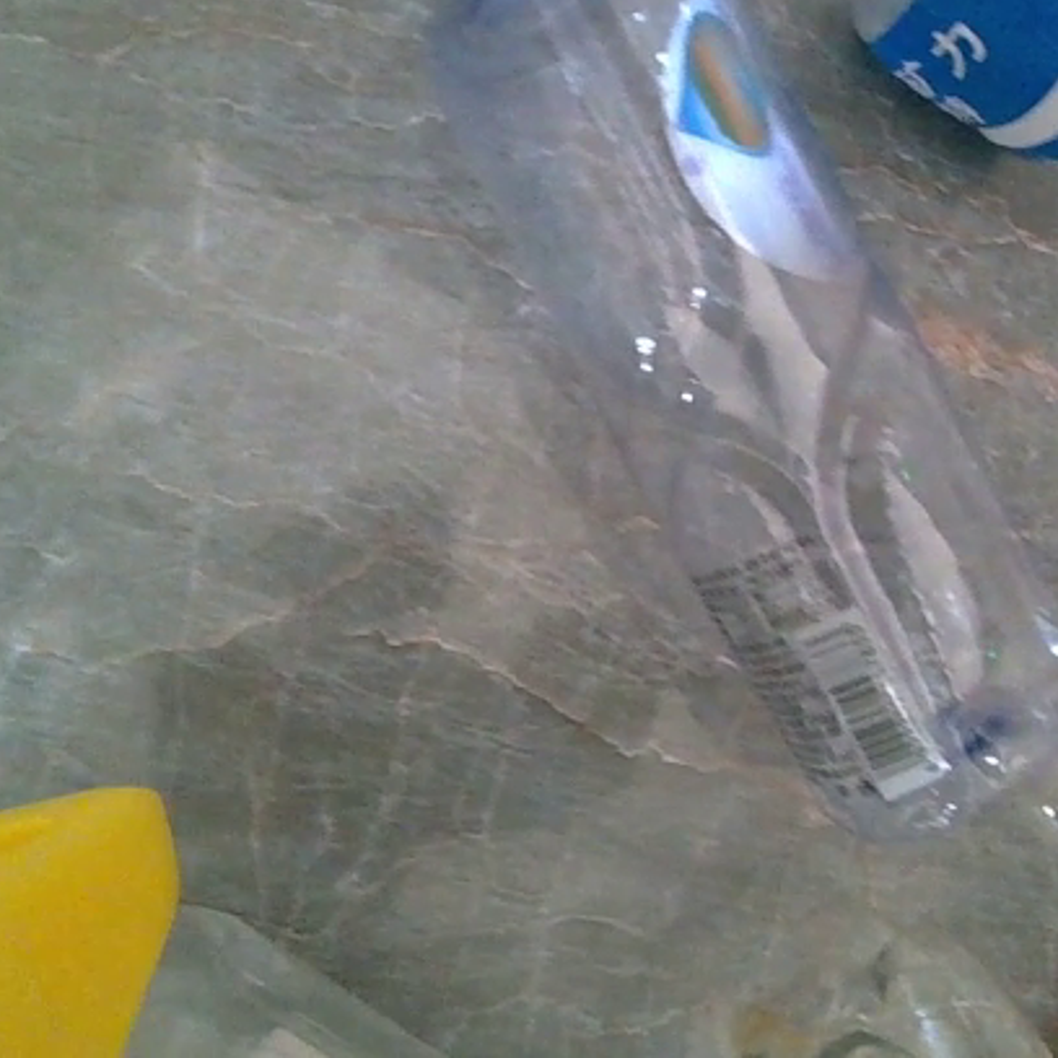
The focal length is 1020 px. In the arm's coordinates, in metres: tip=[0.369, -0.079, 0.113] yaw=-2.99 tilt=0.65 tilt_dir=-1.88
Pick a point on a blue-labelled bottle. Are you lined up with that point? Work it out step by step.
Blue-labelled bottle: at (758, 369)
Where the gripper would land if lowered straight down: (503, 689)
Offset right in the picture ≈ 0.031 m
Offset up in the picture ≈ 0.052 m
Picture right, in the arm's axes = (cos(yaw), sin(yaw)) = (cos(-2.99), sin(-2.99)) = (-0.989, -0.151)
Picture up, in the arm's axes = (-sin(yaw), cos(yaw)) = (0.151, -0.989)
Move = offset right × picture right + offset up × picture up = 0.031 × (-0.989, -0.151) + 0.052 × (0.151, -0.989) = (-0.023, -0.056) m
Goal = tip + move = (0.369, -0.079) + (-0.023, -0.056) = (0.346, -0.135) m
Length of the move = √((-0.023)² + (-0.056)²) = 0.061 m
Lined up (within 0.02 m)? 0.061 ≥ 0.02, so no
